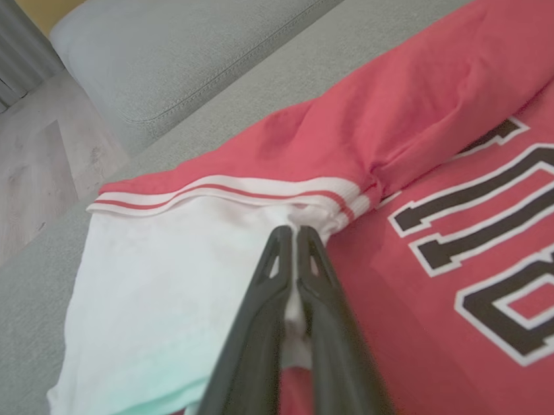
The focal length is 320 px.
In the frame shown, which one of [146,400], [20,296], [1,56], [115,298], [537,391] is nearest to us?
[537,391]

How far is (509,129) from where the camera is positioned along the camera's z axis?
0.368 feet

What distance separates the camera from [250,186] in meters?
0.14

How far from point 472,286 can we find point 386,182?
46mm

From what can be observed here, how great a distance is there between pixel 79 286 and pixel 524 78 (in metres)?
0.21

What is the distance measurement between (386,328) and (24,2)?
2784 millimetres

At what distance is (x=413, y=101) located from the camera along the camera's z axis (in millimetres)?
125

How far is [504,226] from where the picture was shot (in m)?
0.10

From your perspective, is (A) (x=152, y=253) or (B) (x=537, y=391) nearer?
(B) (x=537, y=391)

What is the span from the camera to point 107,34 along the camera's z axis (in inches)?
30.85

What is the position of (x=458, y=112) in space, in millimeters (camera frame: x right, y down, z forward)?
(65, -34, 112)

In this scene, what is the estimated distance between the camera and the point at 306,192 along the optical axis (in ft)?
0.40

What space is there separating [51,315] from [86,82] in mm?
753

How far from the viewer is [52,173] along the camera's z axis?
1.37 meters

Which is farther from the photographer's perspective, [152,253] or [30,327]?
[30,327]

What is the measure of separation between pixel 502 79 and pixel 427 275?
0.08m

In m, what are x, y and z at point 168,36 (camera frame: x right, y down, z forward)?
(-0.175, -0.277, 0.529)

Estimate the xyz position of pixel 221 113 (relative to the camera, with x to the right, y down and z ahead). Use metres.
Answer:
(-0.042, -0.072, 0.250)

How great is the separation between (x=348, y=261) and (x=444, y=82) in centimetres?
8.3

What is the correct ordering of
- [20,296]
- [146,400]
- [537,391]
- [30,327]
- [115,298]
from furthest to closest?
1. [20,296]
2. [30,327]
3. [115,298]
4. [146,400]
5. [537,391]

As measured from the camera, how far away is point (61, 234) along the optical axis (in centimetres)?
24.4

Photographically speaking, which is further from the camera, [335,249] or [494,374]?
[335,249]

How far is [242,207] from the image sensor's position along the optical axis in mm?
133
